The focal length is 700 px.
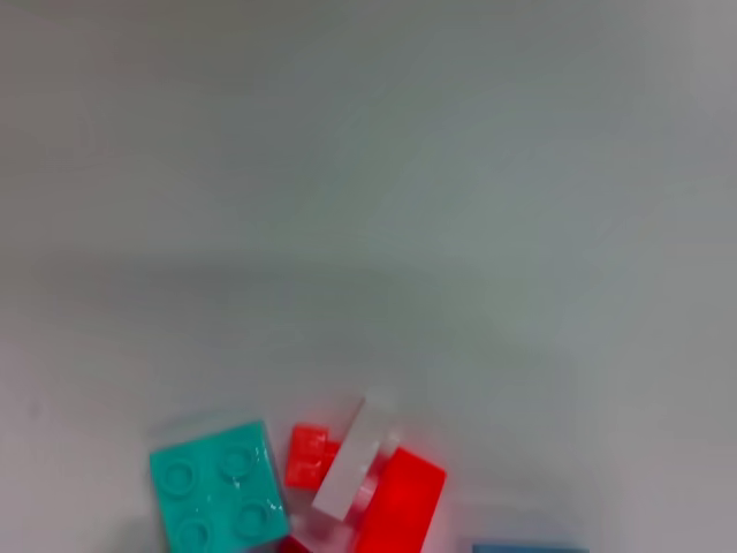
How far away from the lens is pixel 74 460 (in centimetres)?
19.5

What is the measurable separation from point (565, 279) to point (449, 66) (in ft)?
0.235

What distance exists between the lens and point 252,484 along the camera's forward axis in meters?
0.185

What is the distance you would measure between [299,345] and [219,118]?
0.071 m

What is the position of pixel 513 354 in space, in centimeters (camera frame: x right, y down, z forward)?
(4.3, 2.1, 20.0)

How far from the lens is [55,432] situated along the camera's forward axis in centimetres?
19.6

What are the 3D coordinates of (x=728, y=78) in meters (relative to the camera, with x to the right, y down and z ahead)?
(0.109, -0.060, 0.210)

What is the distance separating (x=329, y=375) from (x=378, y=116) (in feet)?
0.253

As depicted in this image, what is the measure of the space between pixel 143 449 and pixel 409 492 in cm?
7.4

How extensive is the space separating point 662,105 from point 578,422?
0.316 feet

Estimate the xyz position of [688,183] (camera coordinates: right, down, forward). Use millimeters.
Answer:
(95, -28, 206)

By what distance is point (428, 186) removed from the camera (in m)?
0.205

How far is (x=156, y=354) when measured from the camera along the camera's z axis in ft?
0.653

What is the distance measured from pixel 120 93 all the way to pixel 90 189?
0.097 feet

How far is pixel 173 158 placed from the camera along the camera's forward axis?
205 millimetres

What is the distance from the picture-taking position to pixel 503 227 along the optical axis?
204 millimetres

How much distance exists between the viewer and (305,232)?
0.667 ft

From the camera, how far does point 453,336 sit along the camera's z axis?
200 millimetres
